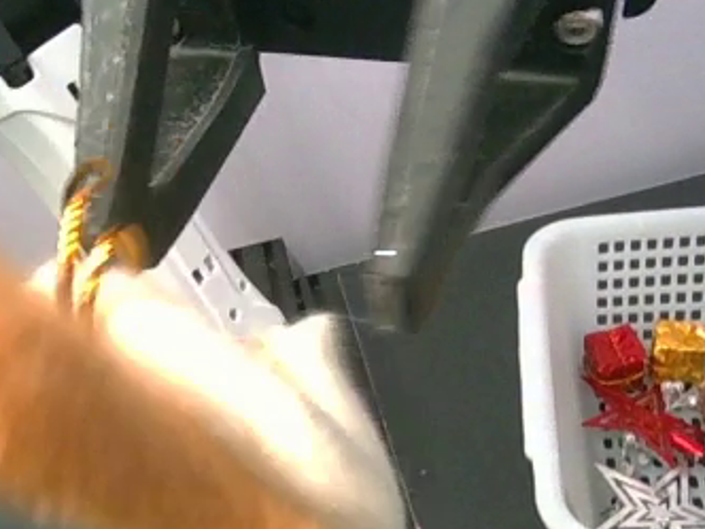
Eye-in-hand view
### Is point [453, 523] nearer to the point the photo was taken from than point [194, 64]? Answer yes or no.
no

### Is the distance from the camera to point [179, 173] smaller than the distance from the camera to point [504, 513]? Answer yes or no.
yes

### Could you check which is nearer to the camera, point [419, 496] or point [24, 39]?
point [24, 39]

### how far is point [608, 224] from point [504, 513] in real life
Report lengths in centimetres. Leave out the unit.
20.5

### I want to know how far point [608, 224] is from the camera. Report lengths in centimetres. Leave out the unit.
57.3

